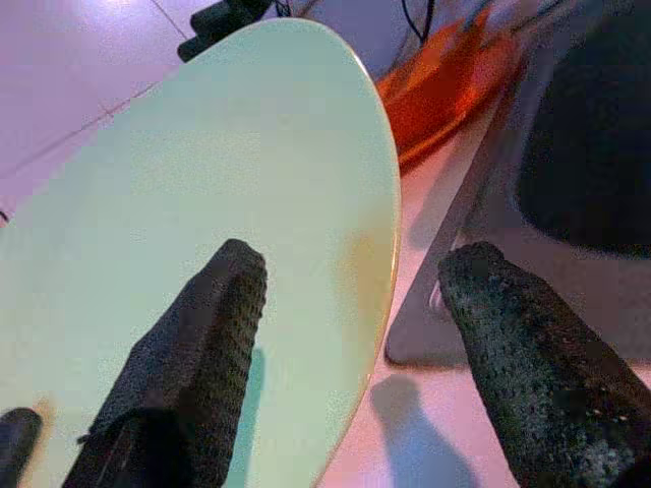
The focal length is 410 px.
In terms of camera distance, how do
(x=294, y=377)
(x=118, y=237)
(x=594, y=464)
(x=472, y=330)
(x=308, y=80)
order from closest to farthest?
(x=594, y=464)
(x=472, y=330)
(x=294, y=377)
(x=308, y=80)
(x=118, y=237)

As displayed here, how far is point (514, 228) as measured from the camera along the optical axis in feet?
0.663

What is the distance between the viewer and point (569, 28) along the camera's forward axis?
1.214 ft

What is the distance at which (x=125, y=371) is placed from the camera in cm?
6.4

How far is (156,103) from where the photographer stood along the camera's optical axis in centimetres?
20.6

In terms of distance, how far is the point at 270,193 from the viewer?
155mm

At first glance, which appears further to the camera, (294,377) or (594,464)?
(294,377)

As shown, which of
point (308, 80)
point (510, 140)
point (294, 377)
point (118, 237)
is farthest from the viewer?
point (510, 140)

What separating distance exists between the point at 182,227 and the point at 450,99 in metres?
0.297

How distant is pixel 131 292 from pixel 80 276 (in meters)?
0.034

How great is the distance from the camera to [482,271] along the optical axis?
0.086 m

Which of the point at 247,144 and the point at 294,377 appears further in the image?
the point at 247,144

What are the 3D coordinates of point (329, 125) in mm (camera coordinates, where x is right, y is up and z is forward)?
(1, 40, 145)

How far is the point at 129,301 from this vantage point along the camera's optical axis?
16.9cm

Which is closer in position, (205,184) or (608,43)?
(205,184)

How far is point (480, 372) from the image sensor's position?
80mm

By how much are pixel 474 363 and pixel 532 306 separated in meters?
0.022

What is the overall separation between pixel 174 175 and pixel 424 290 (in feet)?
0.436

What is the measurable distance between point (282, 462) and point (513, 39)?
0.421 metres

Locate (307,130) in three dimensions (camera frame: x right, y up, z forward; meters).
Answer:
(-0.007, 0.040, 0.152)

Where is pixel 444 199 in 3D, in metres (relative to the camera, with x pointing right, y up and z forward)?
(0.081, 0.027, 0.278)

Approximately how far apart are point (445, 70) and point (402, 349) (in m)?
0.267

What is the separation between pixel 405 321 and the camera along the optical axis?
195mm
